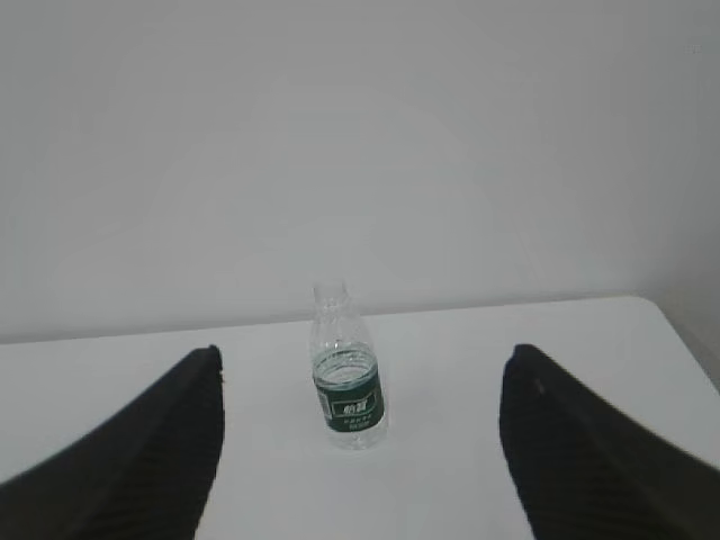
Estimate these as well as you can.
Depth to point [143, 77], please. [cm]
Roughly 59.7 centimetres.
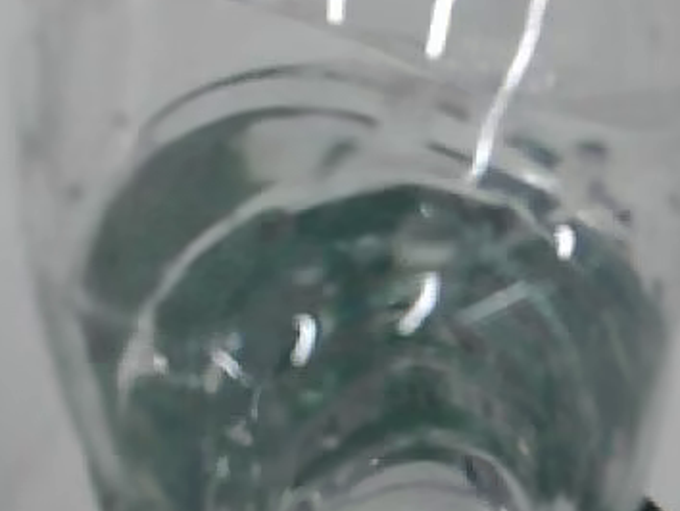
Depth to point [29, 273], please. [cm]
Roughly 41.4 centimetres.
